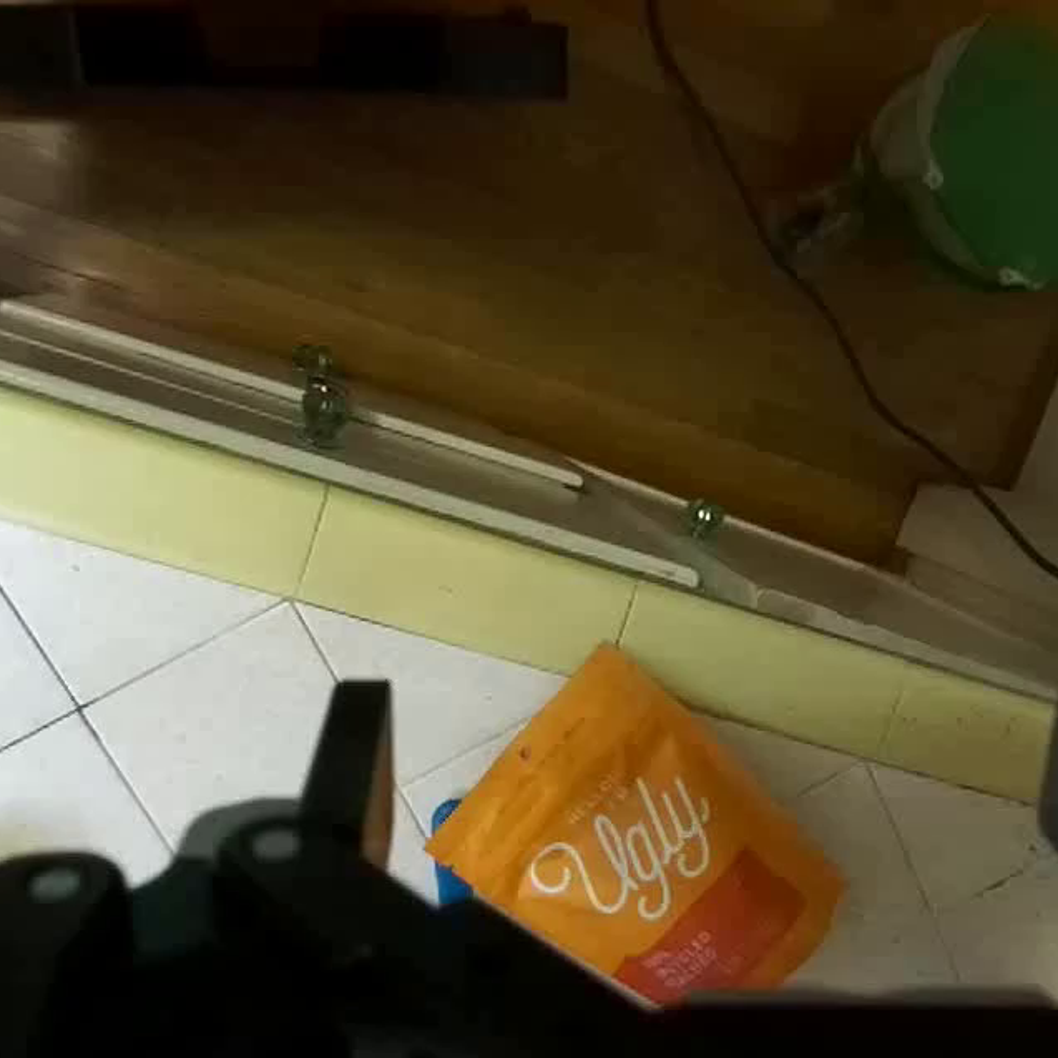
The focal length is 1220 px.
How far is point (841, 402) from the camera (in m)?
1.507
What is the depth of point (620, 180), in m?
1.401
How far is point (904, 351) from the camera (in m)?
1.500
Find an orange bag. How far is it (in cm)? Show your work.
Location: (622, 841)
Edges: (513, 741), (780, 981)
Span in pixels = sqrt((780 - 513)^2 + (981 - 741)^2) = 359 px
Real span: about 16.7 cm
Depth = focal length * real span / span in pixels = 1220 * 16.7 / 359 = 56.8 cm
